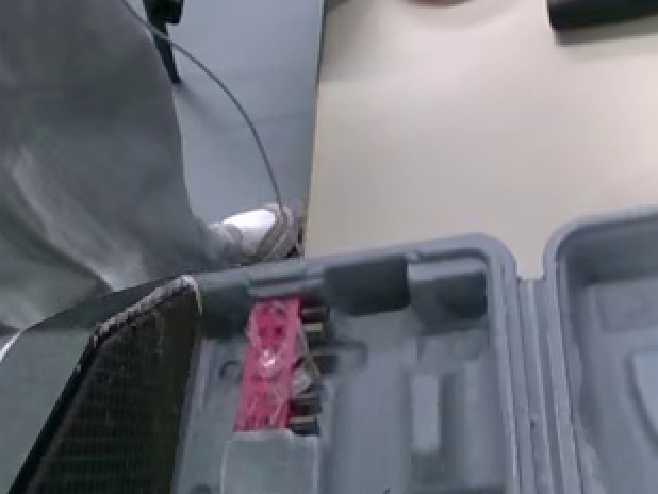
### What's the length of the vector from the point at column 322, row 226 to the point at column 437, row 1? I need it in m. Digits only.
0.127

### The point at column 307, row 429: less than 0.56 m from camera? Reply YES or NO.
YES.

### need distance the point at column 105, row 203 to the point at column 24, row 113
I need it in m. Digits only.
0.129

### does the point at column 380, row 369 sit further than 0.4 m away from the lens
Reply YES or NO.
NO.

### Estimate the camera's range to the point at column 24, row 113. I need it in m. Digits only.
0.790

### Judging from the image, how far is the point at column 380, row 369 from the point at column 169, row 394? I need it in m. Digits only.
0.173

